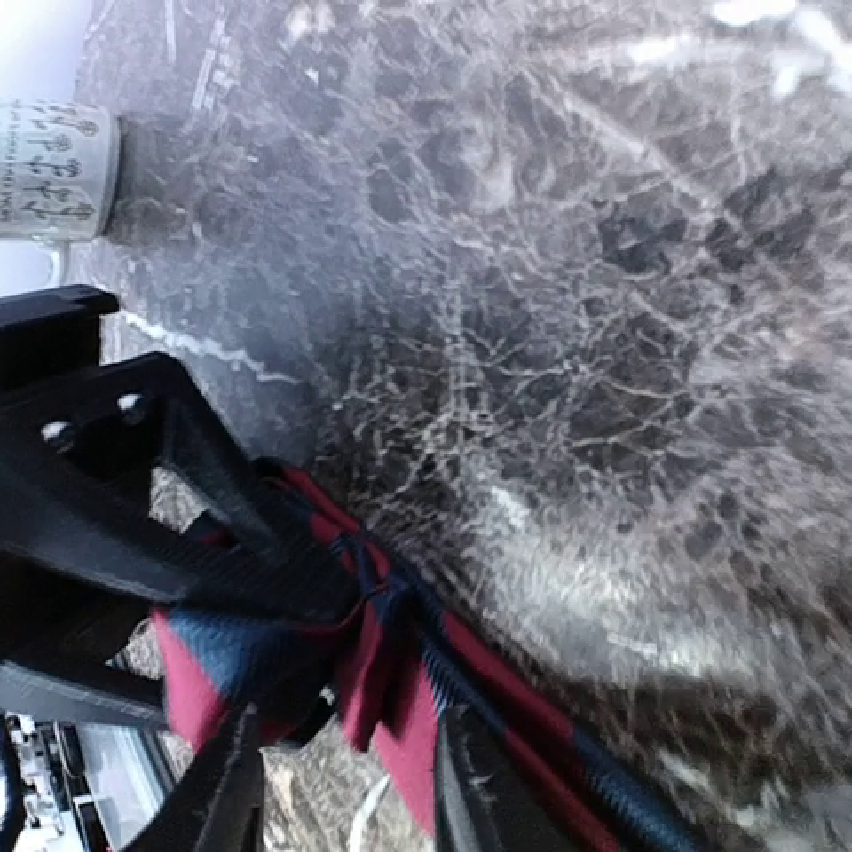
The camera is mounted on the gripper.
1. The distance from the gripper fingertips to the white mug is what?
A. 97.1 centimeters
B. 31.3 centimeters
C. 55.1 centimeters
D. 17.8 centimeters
B
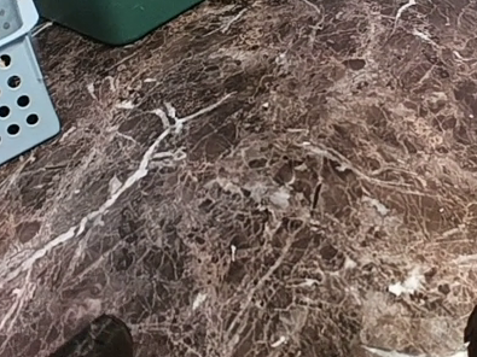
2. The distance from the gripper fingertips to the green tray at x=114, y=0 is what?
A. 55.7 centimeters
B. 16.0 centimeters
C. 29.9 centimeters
C
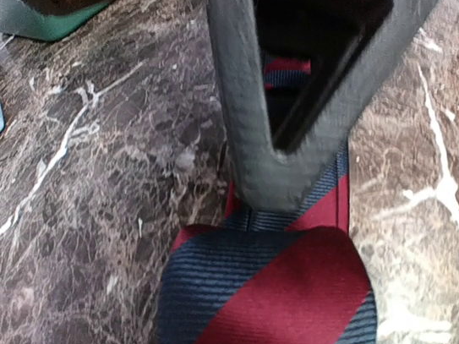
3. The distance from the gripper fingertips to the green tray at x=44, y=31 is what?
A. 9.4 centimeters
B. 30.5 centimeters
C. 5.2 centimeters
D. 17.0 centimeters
B
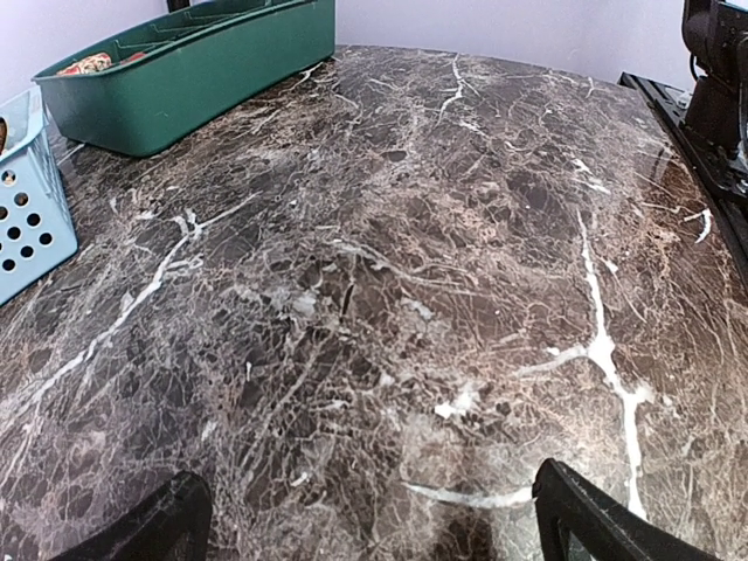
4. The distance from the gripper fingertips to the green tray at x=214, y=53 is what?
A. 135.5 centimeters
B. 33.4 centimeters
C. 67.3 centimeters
B
